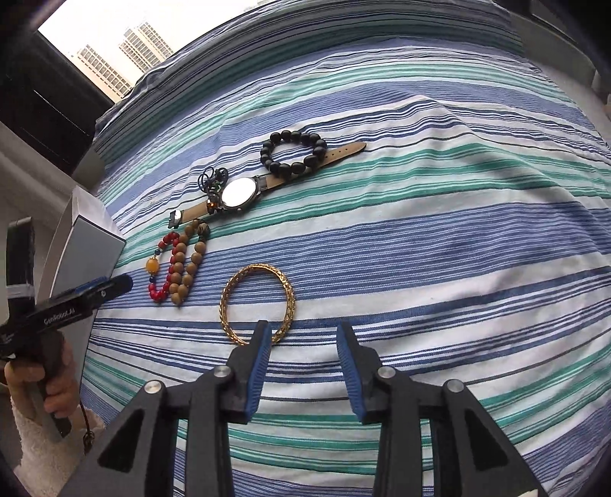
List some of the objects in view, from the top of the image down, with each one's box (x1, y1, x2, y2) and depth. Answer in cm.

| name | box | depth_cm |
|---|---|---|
| black bead bracelet | [260, 130, 327, 178] | 19.4 |
| wristwatch | [168, 142, 366, 229] | 21.4 |
| gold bangle | [219, 263, 296, 345] | 16.4 |

